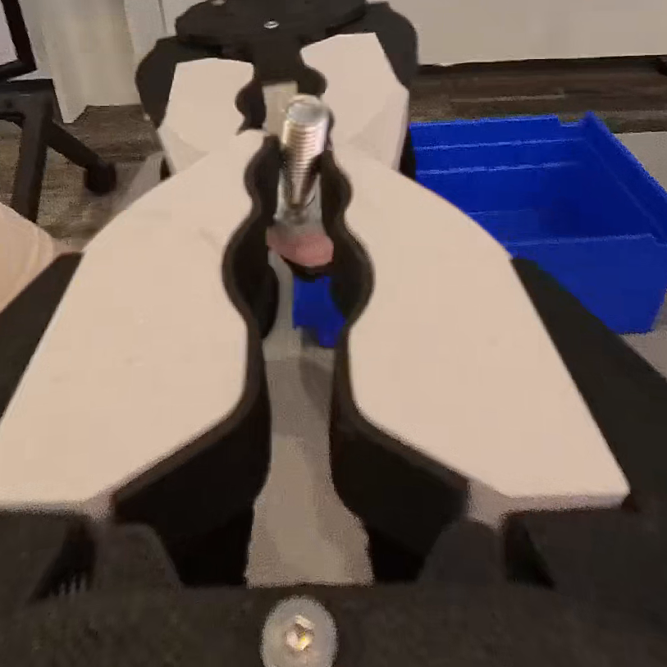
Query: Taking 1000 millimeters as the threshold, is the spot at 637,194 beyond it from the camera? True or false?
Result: False
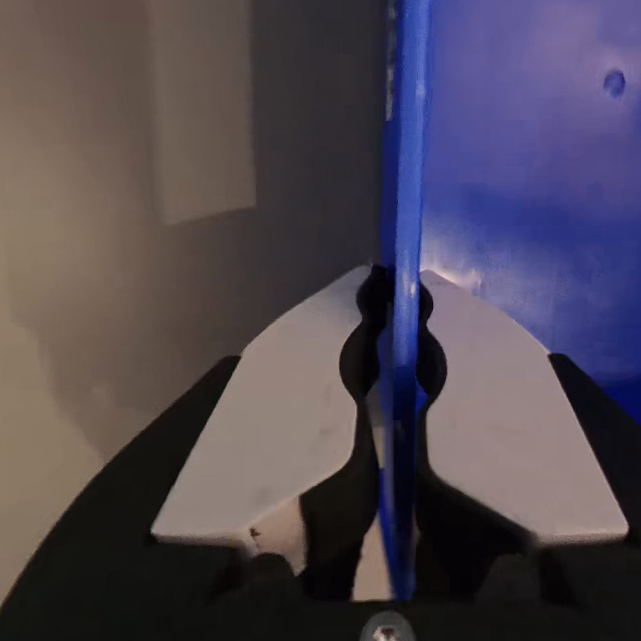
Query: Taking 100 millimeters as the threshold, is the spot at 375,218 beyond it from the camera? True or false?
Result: True
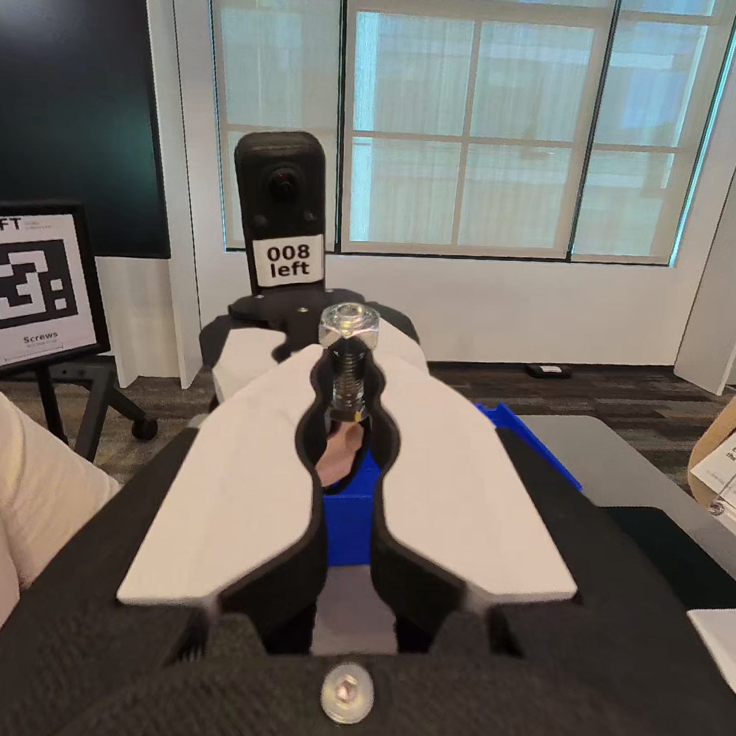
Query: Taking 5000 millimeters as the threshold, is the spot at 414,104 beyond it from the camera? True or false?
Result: False
